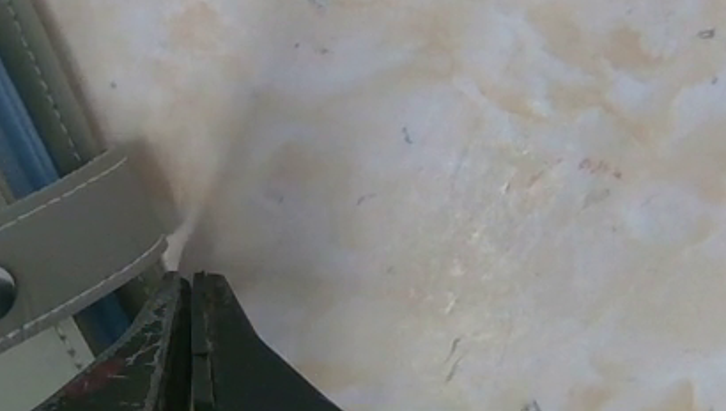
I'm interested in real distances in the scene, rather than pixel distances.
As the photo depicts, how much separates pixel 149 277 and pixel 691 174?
102mm

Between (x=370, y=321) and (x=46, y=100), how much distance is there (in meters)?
0.076

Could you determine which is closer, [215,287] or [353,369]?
[215,287]

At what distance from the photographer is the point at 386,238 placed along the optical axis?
150mm

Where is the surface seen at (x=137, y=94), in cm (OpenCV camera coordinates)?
(-4.3, -2.1, 14.1)

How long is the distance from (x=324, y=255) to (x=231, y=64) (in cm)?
4.1

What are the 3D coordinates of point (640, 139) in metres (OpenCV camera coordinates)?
(0.049, -0.012, 0.149)

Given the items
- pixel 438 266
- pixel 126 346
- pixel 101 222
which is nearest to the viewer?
pixel 126 346

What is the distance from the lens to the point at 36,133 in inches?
5.23

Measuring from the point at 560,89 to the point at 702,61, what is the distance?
24 mm

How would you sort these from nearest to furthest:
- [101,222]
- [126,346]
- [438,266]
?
[126,346] < [101,222] < [438,266]

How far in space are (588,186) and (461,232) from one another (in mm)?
24

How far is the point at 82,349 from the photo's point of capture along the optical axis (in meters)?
0.130

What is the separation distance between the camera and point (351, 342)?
0.155 meters

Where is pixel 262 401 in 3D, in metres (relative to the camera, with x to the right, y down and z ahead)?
(-0.011, 0.022, 0.085)

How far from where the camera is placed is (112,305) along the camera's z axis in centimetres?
13.8

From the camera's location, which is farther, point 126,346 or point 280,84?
point 280,84

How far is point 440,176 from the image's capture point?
0.148m

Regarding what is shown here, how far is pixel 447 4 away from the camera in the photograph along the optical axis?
5.55 inches

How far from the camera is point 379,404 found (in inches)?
6.22

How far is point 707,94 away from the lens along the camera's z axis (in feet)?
0.485

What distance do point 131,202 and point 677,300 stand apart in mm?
103

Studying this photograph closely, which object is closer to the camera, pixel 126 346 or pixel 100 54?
pixel 126 346
